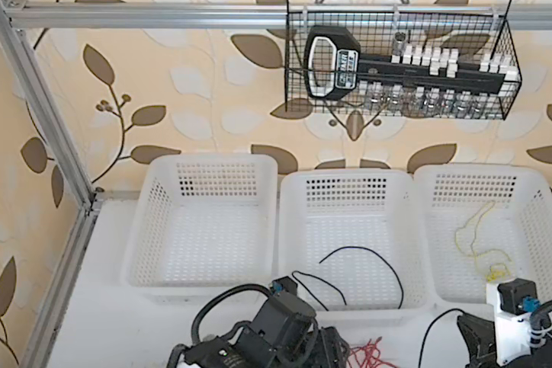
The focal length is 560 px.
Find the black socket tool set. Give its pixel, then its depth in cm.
(335, 66), 85.6 cm
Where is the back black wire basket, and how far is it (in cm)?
(351, 52), 83.4 cm
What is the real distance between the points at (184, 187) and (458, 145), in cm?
58.2
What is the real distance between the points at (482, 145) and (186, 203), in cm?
63.3
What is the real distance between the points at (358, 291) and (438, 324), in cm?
32.6
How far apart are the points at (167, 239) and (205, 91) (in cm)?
30.4
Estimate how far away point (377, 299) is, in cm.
105.7
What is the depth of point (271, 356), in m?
0.629
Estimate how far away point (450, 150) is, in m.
1.178
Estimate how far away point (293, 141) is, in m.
1.149
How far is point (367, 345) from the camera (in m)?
0.952
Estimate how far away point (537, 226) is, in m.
1.092
